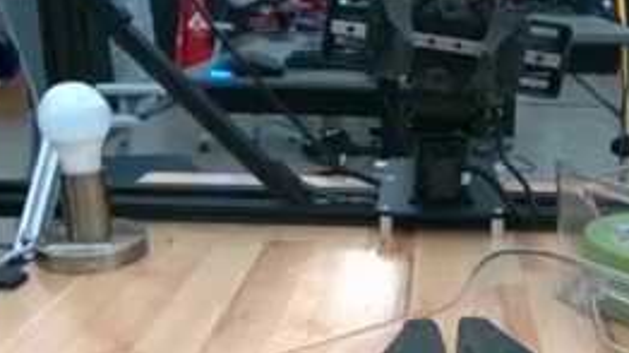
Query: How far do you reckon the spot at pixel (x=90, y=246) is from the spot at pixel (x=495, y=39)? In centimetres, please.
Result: 38.5 cm
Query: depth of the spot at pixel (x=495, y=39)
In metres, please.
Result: 0.557 m
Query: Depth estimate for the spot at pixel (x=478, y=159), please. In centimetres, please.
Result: 79.7 cm
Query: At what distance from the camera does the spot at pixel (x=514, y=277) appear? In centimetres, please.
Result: 63.9 cm
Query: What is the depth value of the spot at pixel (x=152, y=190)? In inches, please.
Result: 33.2 in
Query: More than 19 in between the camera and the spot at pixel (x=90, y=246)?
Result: yes
